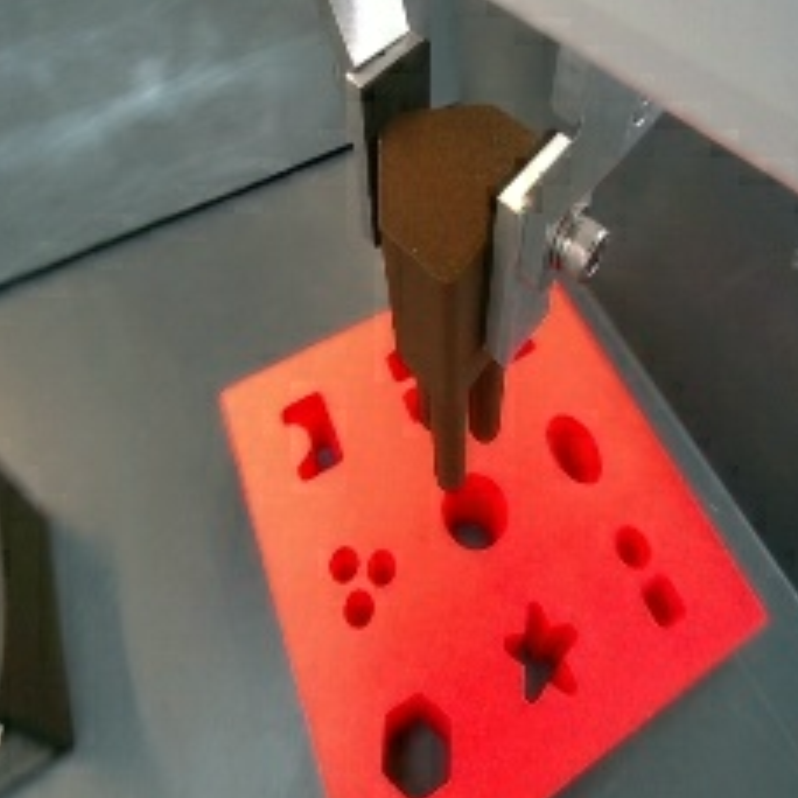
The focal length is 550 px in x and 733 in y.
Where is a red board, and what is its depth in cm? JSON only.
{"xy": [589, 572], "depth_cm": 28.9}
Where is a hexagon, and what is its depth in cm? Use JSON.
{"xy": [418, 733], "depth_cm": 29.5}
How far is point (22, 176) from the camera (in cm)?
42.8
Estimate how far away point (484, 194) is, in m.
0.12
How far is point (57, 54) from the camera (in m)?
0.42
